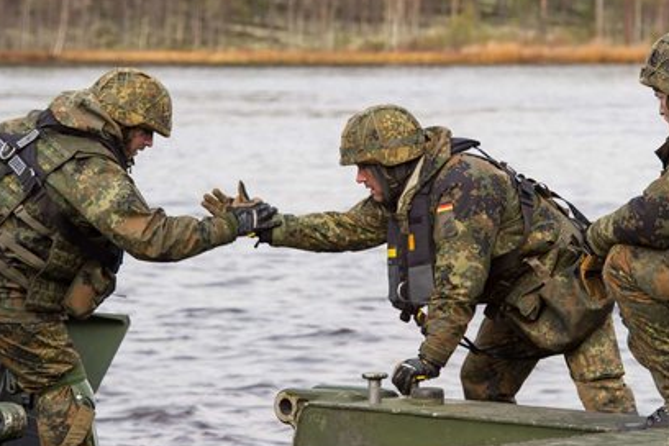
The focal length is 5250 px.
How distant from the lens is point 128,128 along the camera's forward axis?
19.0 m

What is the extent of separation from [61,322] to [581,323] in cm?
191

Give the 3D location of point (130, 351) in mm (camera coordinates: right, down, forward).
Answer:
(-1596, 1007, 41049)

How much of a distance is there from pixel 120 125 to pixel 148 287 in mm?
33265

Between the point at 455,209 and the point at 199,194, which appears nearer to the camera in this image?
the point at 455,209

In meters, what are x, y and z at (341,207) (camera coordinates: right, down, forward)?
(0.09, -0.19, 64.56)

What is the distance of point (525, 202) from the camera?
750 inches

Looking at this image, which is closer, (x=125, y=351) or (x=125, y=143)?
(x=125, y=143)

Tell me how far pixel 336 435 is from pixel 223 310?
3043cm

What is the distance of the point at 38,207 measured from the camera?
61.2 feet

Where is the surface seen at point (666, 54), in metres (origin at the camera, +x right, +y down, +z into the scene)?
(1.08, -0.55, 17.01)

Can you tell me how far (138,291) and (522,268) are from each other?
106ft

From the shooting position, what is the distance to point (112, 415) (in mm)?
33830

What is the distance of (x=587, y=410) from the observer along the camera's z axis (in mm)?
18482

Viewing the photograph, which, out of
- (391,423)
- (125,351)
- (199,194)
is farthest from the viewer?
(199,194)

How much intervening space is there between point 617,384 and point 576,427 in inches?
131

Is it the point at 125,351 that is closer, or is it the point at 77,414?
the point at 77,414

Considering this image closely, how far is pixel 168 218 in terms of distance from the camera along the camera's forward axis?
18.8m

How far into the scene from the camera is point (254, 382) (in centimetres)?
3692

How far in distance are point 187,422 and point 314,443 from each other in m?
15.8

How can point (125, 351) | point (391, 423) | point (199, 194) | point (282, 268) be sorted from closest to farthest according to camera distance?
1. point (391, 423)
2. point (125, 351)
3. point (282, 268)
4. point (199, 194)

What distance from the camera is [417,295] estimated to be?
18.6m

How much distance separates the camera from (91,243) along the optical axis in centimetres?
1898
